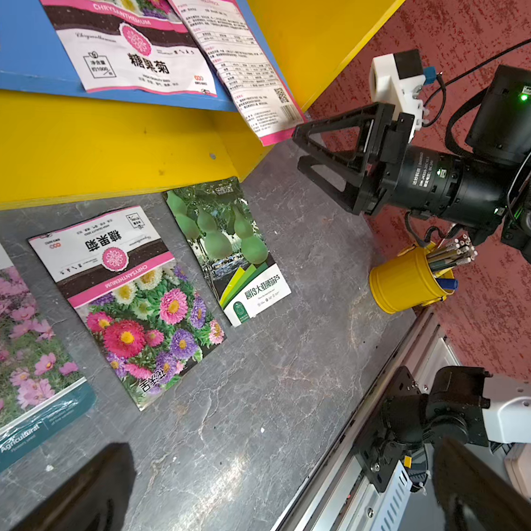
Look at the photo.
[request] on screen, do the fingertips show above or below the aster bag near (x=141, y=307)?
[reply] below
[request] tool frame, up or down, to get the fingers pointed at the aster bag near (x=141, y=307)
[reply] down
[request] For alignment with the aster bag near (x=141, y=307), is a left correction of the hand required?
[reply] yes
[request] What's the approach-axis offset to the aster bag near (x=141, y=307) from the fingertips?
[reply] 20.7 centimetres
